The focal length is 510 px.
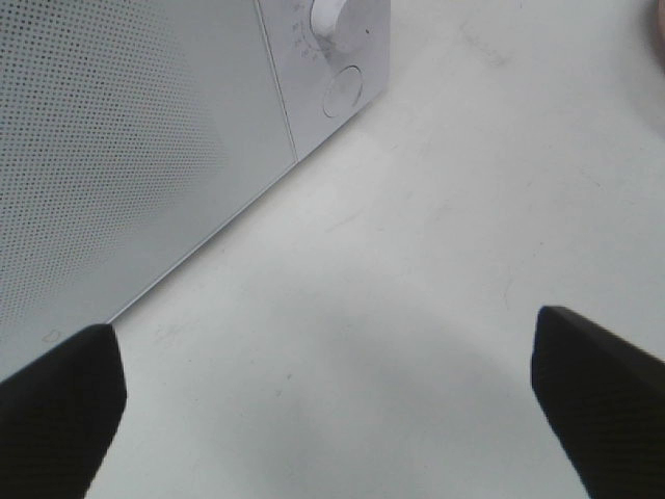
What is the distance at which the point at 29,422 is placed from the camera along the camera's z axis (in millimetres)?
86

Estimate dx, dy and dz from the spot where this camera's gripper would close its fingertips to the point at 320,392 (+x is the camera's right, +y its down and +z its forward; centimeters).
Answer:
(-0.6, 6.2, 17.2)

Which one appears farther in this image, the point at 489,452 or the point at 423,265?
the point at 423,265

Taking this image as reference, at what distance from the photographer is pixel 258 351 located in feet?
1.02

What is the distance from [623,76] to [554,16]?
3.29 inches

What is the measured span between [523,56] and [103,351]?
39.4cm

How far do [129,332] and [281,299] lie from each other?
9.7 cm

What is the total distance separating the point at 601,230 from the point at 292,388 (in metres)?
0.21

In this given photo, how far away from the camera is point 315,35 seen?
0.947 feet

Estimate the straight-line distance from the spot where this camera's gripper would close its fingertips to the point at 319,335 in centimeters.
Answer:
19.2

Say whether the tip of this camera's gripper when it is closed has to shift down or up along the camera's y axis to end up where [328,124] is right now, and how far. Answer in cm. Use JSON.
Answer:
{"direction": "up", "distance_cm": 10.2}

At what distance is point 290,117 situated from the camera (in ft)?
1.03

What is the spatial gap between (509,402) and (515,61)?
26.5 cm

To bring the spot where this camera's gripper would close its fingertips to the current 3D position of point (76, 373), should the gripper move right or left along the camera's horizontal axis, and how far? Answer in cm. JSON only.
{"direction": "left", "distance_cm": 4.9}

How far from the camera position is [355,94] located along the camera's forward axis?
0.36 m

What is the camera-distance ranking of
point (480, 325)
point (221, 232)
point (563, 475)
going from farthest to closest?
point (221, 232) → point (480, 325) → point (563, 475)

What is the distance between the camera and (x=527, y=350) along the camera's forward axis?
288mm

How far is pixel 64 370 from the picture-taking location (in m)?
0.10

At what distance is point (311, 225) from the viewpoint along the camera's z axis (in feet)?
1.15

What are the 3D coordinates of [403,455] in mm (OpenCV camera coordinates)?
(38, 119, 269)

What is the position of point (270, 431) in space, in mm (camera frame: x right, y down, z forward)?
(-33, 113, 284)

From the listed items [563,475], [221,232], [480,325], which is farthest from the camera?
[221,232]

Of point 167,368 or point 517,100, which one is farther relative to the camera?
point 517,100

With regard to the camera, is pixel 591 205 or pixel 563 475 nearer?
pixel 563 475

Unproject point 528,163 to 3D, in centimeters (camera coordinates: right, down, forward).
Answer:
(13.6, -4.3, 35.5)

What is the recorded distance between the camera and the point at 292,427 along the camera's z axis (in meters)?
0.28

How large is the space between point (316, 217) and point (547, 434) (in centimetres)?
18.7
